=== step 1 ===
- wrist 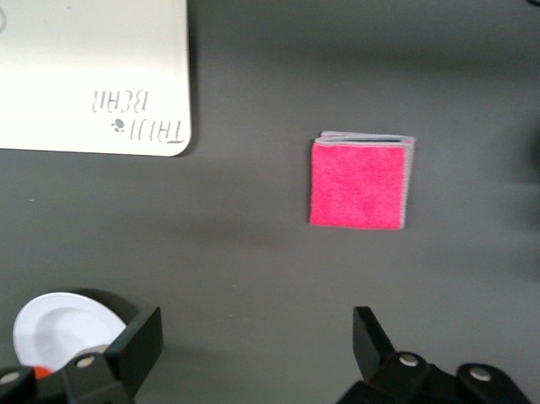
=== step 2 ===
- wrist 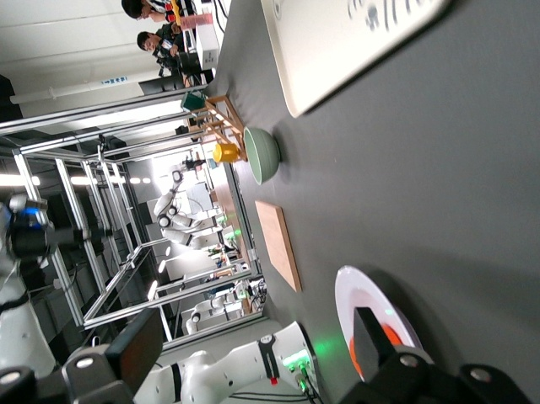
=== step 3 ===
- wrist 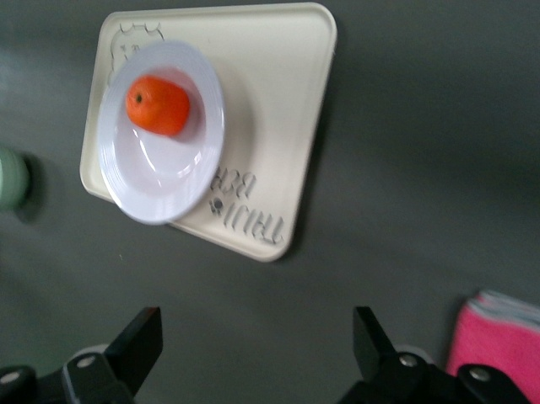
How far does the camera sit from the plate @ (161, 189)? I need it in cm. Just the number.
43.0
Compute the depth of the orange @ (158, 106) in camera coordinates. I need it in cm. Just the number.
37.1
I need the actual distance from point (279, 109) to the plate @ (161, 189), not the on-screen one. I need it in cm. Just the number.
19.2
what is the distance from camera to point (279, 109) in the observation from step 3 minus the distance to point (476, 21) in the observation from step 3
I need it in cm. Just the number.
8.6
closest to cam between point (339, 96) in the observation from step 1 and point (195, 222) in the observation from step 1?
point (339, 96) in the observation from step 1
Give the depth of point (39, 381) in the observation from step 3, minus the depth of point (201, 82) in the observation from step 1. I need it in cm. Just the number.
-31.5
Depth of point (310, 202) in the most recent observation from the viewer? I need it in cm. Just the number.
33.5
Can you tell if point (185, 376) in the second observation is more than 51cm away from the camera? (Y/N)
Y
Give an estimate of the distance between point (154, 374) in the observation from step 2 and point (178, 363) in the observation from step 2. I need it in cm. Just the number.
7.1
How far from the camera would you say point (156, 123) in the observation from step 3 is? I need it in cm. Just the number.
38.1
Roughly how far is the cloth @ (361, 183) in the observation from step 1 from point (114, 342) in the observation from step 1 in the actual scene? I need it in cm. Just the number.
34.7
